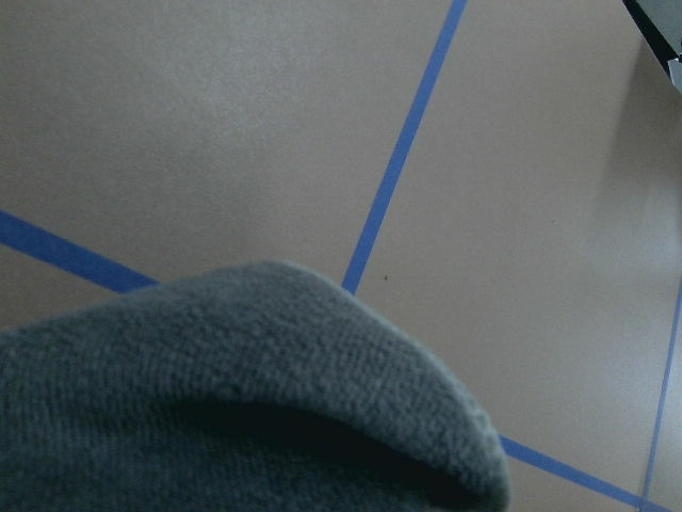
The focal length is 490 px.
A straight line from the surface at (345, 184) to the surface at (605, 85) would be 12 inches long.
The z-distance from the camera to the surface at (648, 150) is 18 inches.
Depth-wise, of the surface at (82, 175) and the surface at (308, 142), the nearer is the surface at (82, 175).
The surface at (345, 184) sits 10 inches from the camera.
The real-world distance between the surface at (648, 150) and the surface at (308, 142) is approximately 15 inches.
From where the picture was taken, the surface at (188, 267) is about 8 inches away.
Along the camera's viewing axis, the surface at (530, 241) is 14 inches out.
